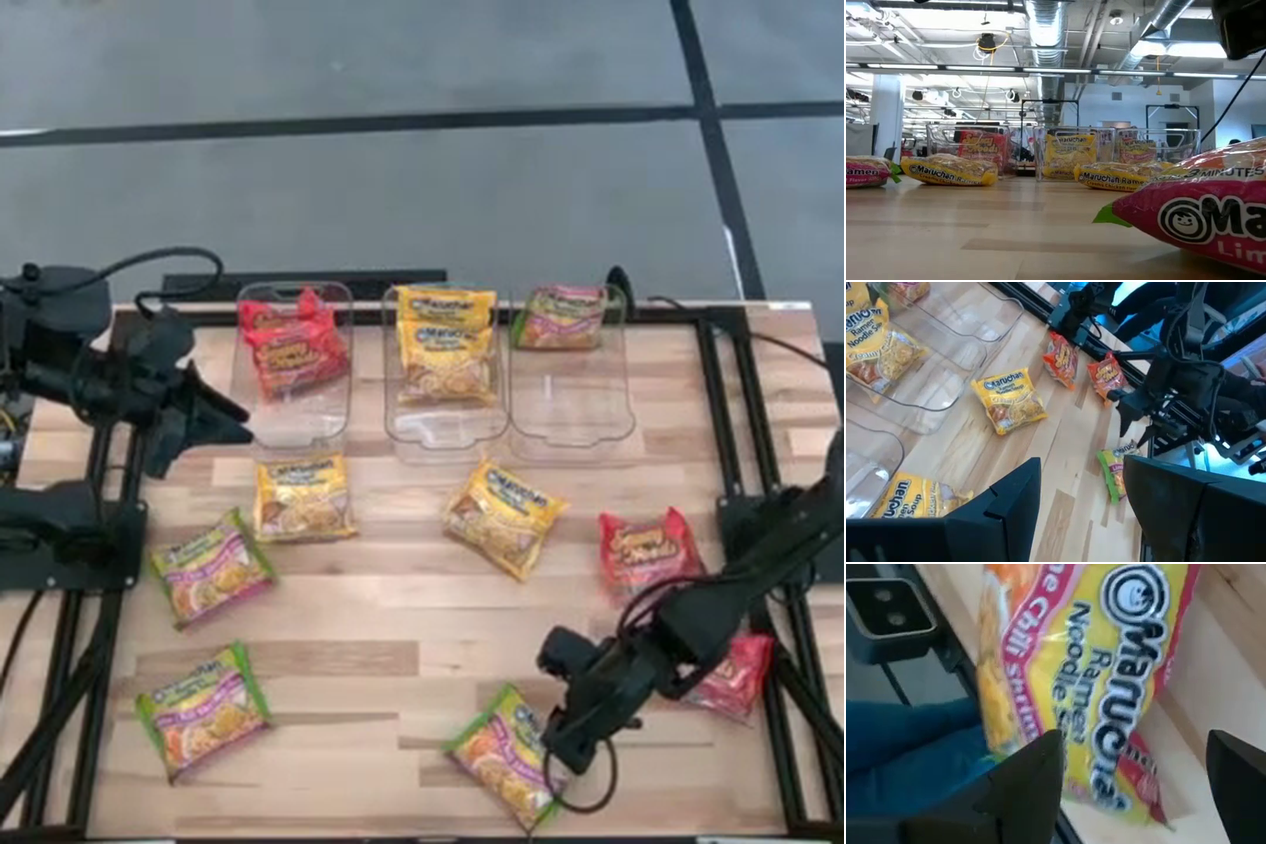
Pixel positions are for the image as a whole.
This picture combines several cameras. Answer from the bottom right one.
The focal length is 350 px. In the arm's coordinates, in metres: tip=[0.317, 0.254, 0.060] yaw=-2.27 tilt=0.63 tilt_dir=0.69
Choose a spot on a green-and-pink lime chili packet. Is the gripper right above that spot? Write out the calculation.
Green-and-pink lime chili packet: pixel (1078, 639)
Spot straight below the gripper: (1207, 700)
Offset right in the image ≈ -0.029 m
Offset up in the image ≈ 0.030 m
Image right, in the arm's axes = (cos(yaw), sin(yaw)) = (cos(-2.27), sin(-2.27)) = (-0.644, -0.765)
Image up, in the arm's axes = (-sin(yaw), cos(yaw)) = (0.765, -0.644)
Move = offset right · image right + offset up · image up = -0.029 · (-0.644, -0.765) + 0.030 · (0.765, -0.644) = (0.042, 0.003) m
Target = tip + move = (0.317, 0.254) + (0.042, 0.003) = (0.359, 0.257) m
Distance to move = √(0.042² + 0.003²) = 0.042 m
Lined up (within 0.02 m)? 0.042 ≥ 0.02, so no
